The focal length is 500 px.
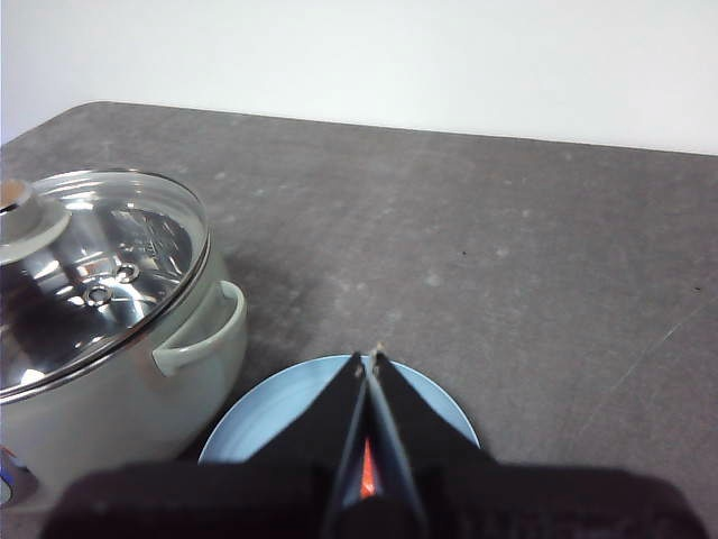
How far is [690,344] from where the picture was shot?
0.438 metres

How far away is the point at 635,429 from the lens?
382 mm

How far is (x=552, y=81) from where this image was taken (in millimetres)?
685

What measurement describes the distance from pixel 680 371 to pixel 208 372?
37.3 centimetres

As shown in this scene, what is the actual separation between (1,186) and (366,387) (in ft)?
1.076

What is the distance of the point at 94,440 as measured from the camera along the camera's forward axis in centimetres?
31.0

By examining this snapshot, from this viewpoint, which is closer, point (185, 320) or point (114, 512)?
point (114, 512)

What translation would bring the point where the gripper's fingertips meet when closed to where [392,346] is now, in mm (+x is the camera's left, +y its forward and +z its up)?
(-22, 325, -45)

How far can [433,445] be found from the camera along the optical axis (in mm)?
84

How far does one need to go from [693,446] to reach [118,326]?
47.7 cm

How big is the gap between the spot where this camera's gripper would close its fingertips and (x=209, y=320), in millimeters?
241

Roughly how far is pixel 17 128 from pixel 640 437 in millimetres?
1243

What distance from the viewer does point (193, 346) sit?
1.023ft

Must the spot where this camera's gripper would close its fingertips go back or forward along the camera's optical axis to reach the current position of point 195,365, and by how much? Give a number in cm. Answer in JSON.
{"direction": "forward", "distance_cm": 19.9}

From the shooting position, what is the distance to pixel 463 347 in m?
0.452

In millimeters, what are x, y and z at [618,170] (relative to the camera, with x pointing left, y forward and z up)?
(-323, 655, 126)

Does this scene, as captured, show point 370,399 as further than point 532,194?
No

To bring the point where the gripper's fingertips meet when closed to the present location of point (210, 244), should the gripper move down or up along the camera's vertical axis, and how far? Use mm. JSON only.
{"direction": "up", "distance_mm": 44}

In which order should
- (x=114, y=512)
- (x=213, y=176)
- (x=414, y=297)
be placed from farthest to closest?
(x=213, y=176), (x=414, y=297), (x=114, y=512)

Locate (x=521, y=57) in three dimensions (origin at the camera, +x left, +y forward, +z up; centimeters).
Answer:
(-20.5, 68.0, 28.2)

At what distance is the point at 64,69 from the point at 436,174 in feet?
2.468

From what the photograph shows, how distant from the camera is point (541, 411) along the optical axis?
0.398 metres

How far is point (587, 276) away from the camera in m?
0.508

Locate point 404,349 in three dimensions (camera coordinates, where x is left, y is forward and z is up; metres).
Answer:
(-0.033, 0.454, -0.073)

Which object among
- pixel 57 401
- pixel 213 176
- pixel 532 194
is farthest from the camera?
pixel 213 176

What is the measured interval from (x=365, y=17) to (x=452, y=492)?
76.4 centimetres

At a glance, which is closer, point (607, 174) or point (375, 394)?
point (375, 394)
